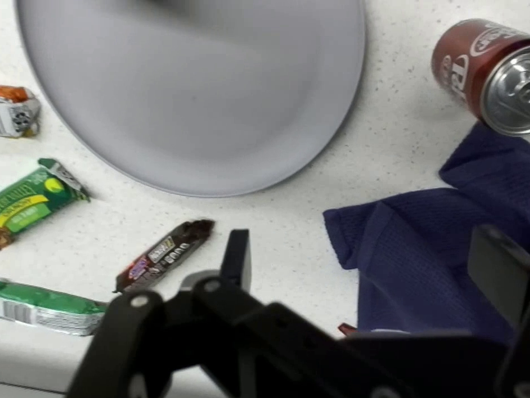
> For my lab report, what is the width of the brown-wrapped bar? Round it.
It measures about 3 cm.
> Compute the norm of the vector from the cloth at pixel (420, 264) to the brown-wrapped bar at pixel (165, 255). Round it.
roughly 24 cm
